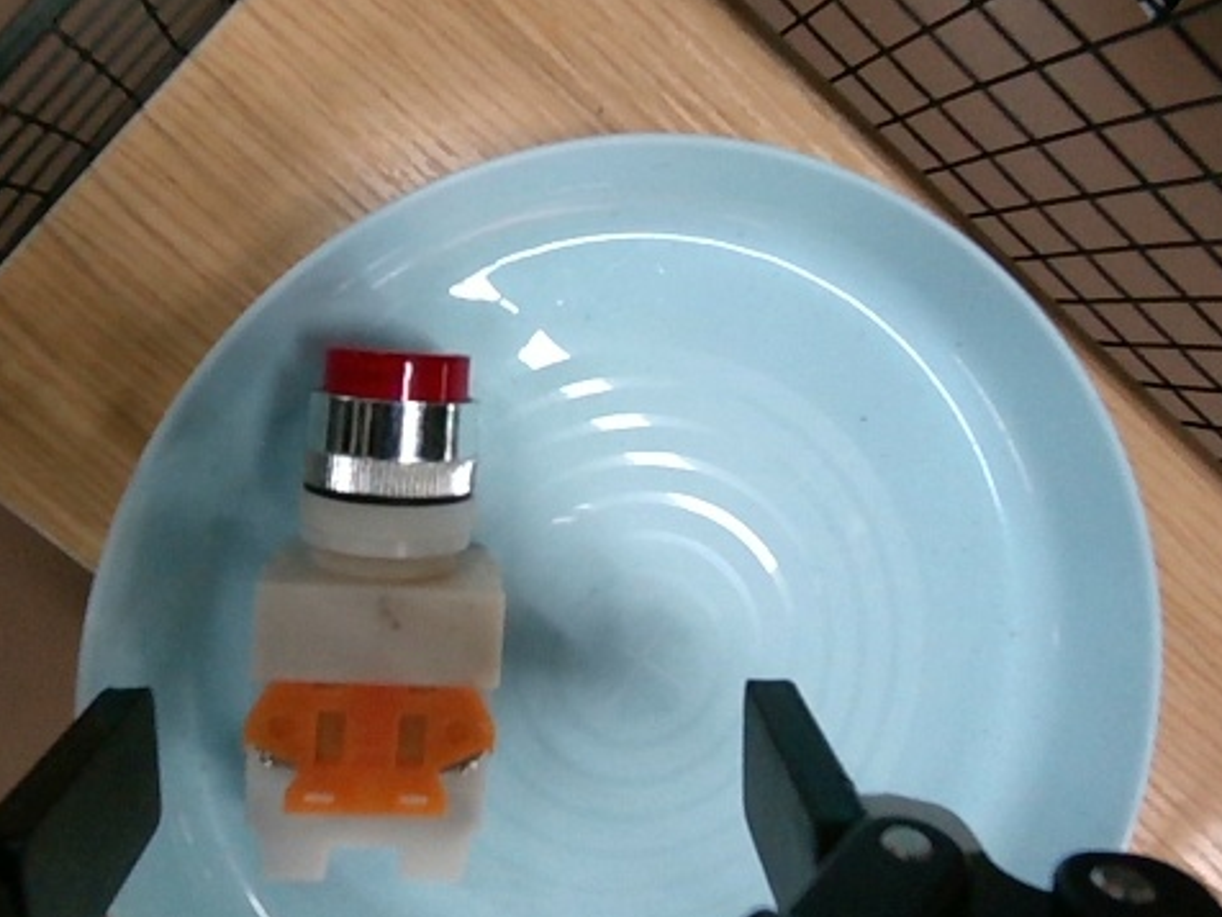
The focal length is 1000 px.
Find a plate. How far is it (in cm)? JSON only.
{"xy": [794, 440], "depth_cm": 18.2}
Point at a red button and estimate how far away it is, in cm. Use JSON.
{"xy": [352, 371], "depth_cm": 15.1}
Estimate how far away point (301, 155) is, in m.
0.17
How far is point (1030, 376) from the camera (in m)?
0.17
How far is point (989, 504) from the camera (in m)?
0.18
